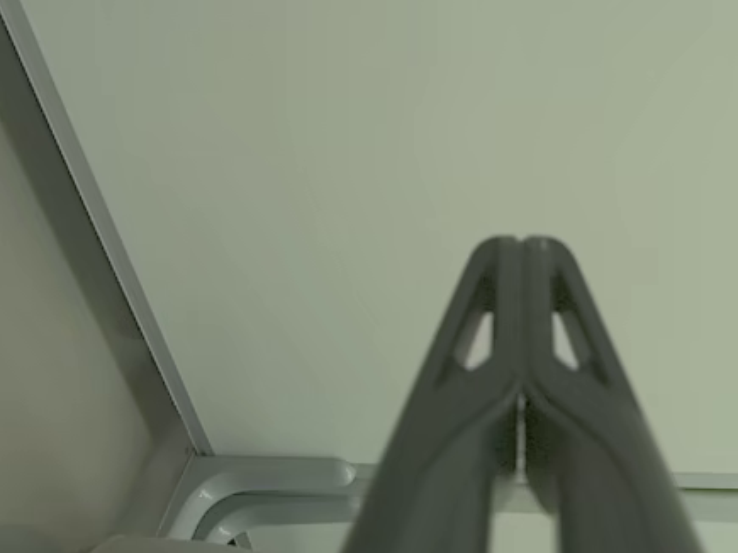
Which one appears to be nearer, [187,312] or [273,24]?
[273,24]

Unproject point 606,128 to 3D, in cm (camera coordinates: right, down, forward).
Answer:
(17.8, -11.1, 58.8)

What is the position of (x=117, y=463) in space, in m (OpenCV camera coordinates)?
(-0.253, 0.191, 0.911)

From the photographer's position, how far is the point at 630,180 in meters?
0.611

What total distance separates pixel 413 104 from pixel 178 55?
18.0 cm

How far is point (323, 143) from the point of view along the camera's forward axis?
65.5 centimetres

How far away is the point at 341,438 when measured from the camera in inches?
34.64

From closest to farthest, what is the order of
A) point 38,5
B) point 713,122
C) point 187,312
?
point 713,122 → point 38,5 → point 187,312

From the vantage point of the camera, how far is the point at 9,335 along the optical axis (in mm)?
756

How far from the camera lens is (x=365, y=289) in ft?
2.438

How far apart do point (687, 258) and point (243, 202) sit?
0.372m

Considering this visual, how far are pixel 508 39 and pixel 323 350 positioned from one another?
0.364 m

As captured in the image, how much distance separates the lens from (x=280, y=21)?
59.7cm

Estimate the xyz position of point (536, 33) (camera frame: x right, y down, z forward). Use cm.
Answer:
(11.9, -17.2, 55.6)

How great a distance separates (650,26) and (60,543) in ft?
2.275

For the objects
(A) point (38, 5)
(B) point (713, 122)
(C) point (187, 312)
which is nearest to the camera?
(B) point (713, 122)

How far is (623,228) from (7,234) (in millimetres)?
522

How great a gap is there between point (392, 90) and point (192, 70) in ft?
0.506

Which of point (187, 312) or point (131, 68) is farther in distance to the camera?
point (187, 312)

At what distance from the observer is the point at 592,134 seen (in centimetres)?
59.5

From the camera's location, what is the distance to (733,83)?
1.767 feet

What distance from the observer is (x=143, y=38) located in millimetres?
633
